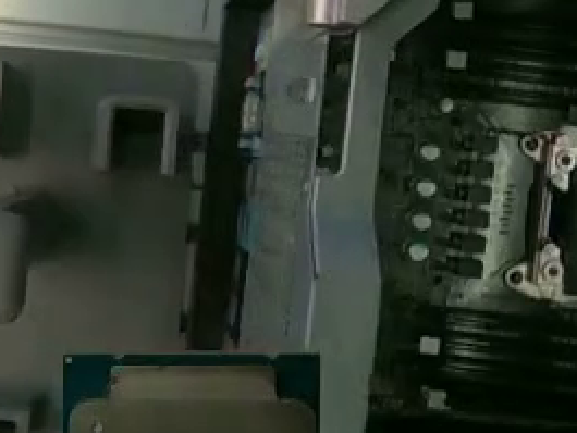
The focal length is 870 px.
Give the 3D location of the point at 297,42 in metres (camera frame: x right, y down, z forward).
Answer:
(0.002, -0.055, 0.272)

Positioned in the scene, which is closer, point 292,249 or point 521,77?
point 292,249

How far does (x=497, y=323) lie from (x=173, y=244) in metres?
0.140

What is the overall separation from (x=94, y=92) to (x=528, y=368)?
8.53 inches

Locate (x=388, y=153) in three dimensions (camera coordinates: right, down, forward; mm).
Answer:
(41, -27, 372)

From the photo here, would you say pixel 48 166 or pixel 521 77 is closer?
pixel 48 166

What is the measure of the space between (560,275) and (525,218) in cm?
2.7

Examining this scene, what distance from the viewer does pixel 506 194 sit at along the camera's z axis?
1.258 ft

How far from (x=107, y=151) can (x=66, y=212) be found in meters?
0.048

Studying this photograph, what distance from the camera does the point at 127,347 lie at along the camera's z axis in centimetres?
36.9

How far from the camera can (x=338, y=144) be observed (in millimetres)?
229

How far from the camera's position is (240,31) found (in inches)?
13.96

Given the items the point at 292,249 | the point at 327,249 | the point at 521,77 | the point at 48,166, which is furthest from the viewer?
the point at 521,77

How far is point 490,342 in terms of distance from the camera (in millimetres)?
386

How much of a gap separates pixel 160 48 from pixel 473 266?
0.528ft

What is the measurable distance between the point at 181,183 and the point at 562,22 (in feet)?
0.570

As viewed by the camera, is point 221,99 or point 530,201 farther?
point 530,201

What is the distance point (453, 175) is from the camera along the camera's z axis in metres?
0.378

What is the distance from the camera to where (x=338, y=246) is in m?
0.222

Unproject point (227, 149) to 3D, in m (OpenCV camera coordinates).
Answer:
(-0.026, -0.028, 0.357)

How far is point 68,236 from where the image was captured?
36.0 centimetres

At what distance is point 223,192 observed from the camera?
36.1 cm

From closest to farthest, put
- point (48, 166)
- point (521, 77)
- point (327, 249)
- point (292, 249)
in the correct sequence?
point (327, 249) → point (292, 249) → point (48, 166) → point (521, 77)
